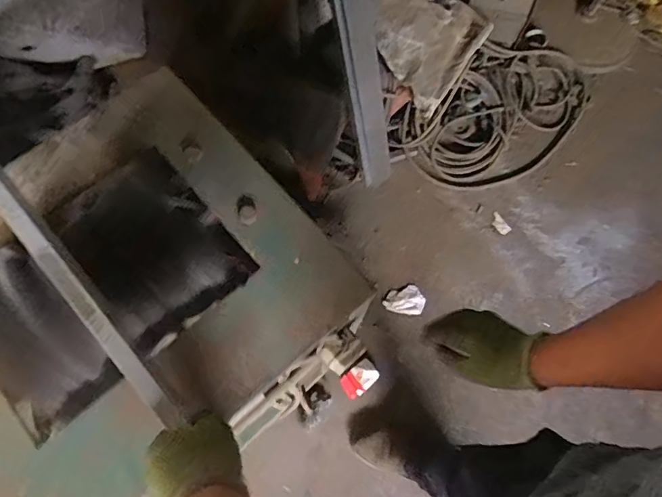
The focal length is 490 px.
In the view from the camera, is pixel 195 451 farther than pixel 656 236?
No

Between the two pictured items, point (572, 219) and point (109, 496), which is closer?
point (109, 496)

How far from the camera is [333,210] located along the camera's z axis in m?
1.493

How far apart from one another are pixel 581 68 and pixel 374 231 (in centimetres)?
93.6

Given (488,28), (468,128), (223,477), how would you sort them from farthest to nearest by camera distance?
(468,128)
(488,28)
(223,477)

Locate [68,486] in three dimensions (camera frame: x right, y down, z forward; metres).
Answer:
(-0.312, 0.283, 0.588)

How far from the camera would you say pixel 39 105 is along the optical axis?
1398 millimetres

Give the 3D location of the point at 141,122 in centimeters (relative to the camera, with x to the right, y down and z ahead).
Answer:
(-28.0, -18.5, 72.9)

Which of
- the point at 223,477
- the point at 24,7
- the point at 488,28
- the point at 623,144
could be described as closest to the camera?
the point at 223,477

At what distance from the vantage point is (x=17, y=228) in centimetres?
55.3

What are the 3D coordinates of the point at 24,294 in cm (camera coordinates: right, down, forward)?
(-37.3, 5.6, 60.1)

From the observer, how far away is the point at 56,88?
138.8 cm

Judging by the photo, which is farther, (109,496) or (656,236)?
(656,236)

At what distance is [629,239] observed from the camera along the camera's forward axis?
1487 mm

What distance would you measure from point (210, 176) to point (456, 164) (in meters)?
1.044

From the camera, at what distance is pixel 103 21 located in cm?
130.5

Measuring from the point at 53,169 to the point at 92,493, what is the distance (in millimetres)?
440

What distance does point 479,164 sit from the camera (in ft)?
5.199

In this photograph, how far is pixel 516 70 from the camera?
1.679 m

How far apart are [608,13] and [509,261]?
95.0cm

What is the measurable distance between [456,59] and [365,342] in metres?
0.843

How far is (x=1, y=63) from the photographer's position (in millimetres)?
1298

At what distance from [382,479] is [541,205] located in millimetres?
940
